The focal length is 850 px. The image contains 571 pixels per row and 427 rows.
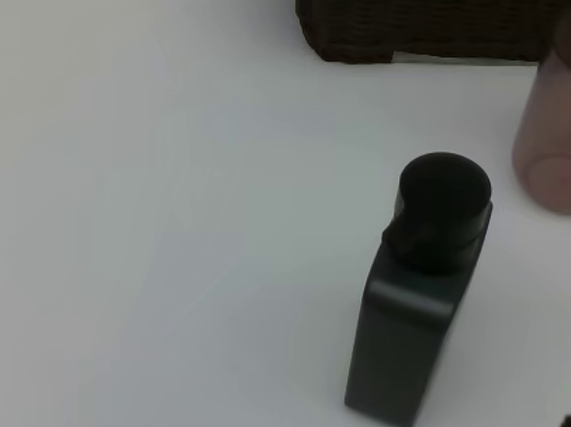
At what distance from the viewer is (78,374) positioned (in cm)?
39.1

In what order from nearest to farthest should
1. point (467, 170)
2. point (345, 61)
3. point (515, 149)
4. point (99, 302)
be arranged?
point (467, 170) < point (99, 302) < point (515, 149) < point (345, 61)

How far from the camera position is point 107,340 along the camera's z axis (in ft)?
1.32

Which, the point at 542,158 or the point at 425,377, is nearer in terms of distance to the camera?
the point at 425,377

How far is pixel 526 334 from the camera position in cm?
41.2

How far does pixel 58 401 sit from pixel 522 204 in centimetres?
25.7

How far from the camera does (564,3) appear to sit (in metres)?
0.47

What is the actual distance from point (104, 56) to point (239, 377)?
22.7cm

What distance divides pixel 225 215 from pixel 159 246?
3.9cm

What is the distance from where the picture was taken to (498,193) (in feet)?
1.52

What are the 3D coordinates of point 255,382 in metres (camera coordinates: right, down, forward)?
(-0.014, 0.078, 0.392)

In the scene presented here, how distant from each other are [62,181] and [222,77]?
116 millimetres

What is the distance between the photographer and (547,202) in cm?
45.0

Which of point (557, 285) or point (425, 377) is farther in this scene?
point (557, 285)

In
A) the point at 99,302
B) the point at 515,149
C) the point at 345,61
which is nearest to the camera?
the point at 99,302

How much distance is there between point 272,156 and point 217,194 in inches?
1.57

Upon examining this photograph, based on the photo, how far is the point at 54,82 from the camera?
19.68 inches

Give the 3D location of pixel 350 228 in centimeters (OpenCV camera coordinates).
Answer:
(3.4, 0.8, 44.7)

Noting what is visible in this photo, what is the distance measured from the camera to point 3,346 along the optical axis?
1.305ft

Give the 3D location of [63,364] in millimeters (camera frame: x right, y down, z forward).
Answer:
(-103, 71, 394)

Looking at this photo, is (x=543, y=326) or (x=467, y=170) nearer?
(x=467, y=170)

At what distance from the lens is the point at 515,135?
489 millimetres

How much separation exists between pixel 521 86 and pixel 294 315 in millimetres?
207
